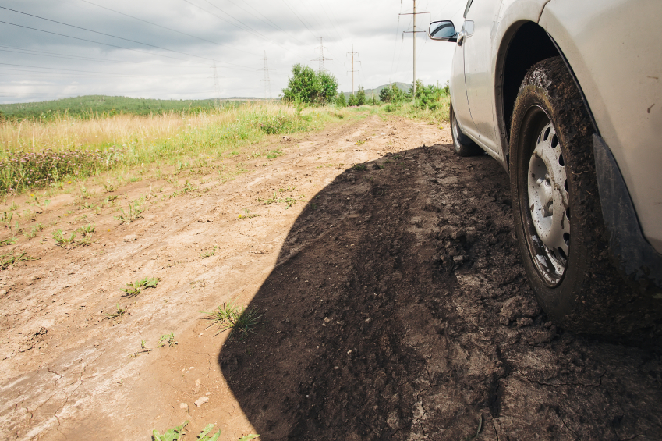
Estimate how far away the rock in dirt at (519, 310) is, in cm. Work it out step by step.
Opposite edges: (499, 320), (540, 307)
Physical size ~ 20.8 cm
Size in the image = sqrt((540 - 499)**2 + (320 - 307)**2) = 43 px
Focal length ~ 340 px
Depth = focal length * physical size / size in the image = 340 * 20.8 / 43 = 164.5 cm
